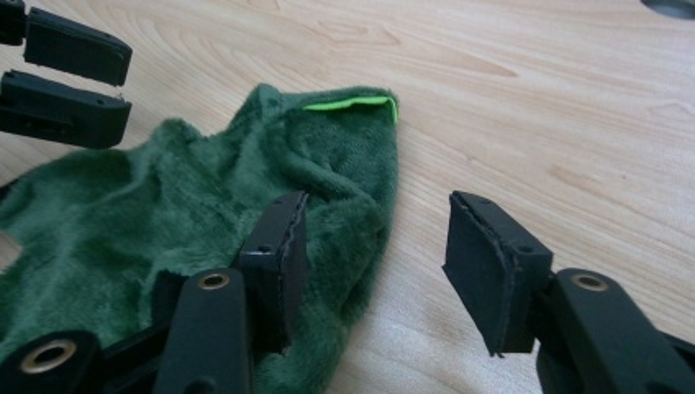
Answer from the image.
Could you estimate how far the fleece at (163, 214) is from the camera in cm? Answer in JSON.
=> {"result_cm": 16.1}
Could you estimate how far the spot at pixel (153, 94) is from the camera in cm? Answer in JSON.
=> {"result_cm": 22.8}
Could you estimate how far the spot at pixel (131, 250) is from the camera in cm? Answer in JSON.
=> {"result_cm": 14.9}
